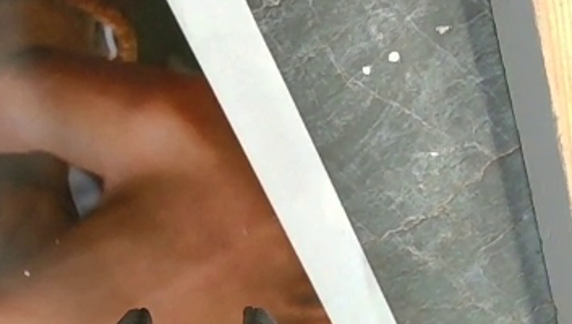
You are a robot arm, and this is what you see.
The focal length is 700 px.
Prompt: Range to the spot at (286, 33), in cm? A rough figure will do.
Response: Estimated at 18 cm.

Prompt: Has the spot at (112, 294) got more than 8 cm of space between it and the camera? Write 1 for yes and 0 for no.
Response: 1

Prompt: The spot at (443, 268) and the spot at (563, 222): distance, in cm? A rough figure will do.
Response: About 4 cm, straight-line.

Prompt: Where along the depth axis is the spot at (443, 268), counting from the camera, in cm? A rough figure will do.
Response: It's about 20 cm away.

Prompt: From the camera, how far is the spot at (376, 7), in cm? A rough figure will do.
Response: Estimated at 18 cm.

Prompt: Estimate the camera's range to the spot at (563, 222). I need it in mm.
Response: It's roughly 208 mm from the lens.

